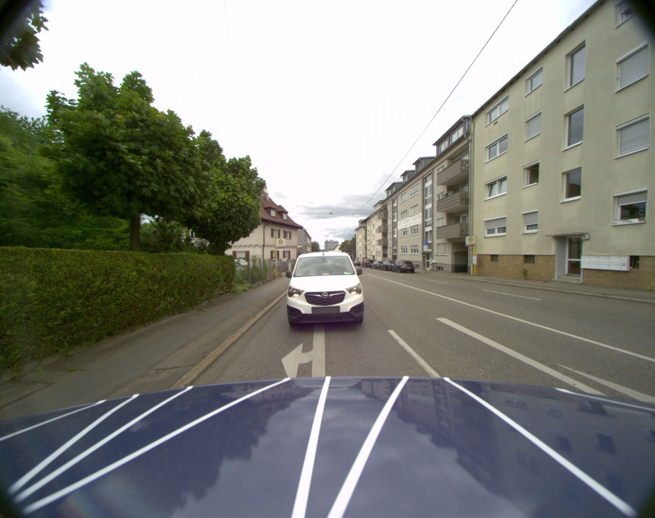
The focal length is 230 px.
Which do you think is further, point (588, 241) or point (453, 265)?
point (453, 265)

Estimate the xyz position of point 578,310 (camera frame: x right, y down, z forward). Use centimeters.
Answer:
(748, 148, 691)

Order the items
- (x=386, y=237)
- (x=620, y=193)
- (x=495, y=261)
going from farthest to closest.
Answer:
(x=386, y=237) → (x=495, y=261) → (x=620, y=193)

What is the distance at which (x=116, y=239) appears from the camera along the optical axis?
9823 mm

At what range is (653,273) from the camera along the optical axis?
902 cm

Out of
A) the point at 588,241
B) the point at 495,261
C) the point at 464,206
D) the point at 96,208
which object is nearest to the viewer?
the point at 96,208

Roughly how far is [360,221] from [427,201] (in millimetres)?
51162

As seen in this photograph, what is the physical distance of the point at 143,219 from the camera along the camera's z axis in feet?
15.4

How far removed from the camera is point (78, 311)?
3481 mm

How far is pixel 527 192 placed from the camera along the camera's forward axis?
1445cm

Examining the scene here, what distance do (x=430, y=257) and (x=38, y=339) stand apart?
30.1m

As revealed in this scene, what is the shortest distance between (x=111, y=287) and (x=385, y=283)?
13399mm

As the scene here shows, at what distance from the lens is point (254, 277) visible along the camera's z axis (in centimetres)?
1305

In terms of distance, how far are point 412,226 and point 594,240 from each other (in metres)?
22.8

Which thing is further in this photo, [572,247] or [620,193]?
[572,247]

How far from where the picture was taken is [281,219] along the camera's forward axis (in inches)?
1287

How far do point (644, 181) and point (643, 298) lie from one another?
473cm

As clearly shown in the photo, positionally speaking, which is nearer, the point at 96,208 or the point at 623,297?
the point at 96,208

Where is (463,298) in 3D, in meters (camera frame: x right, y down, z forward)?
(5.26, 1.44, 8.96)

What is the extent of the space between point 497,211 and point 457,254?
6763mm

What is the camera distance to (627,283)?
32.0ft

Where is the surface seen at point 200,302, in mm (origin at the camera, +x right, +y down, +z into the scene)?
(-3972, 1276, 7140)

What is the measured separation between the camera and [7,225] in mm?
6010
